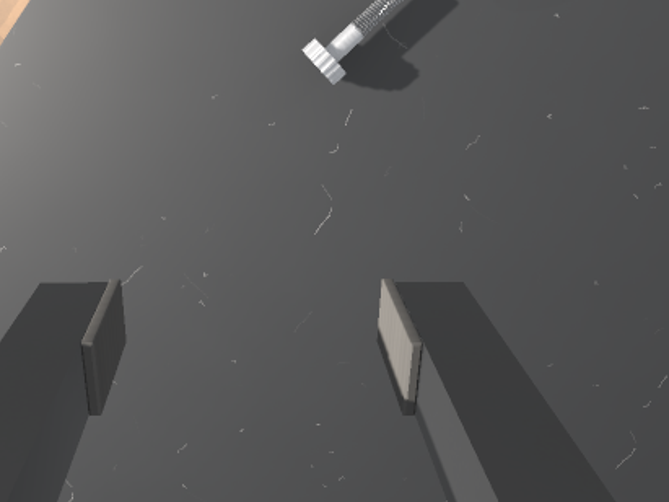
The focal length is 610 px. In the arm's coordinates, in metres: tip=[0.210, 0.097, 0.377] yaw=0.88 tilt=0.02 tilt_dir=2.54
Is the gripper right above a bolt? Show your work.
Bolt: pixel (350, 36)
Going straight down, the gripper lands at: (251, 96)
Offset right in the picture ≈ 0.058 m
Offset up in the picture ≈ 0.039 m
Picture right, in the arm's axes = (cos(yaw), sin(yaw)) = (cos(0.88), sin(0.88)) = (0.637, 0.771)
Picture up, in the arm's axes = (-sin(yaw), cos(yaw)) = (-0.771, 0.637)
Move = offset right × picture right + offset up × picture up = 0.058 × (0.637, 0.771) + 0.039 × (-0.771, 0.637) = (0.007, 0.070) m
New position = tip + move = (0.210, 0.097) + (0.007, 0.070) = (0.217, 0.167) m
Length of the move = √(0.007² + 0.070²) = 0.070 m
Lined up (within 0.02 m)? 0.070 ≥ 0.02, so no
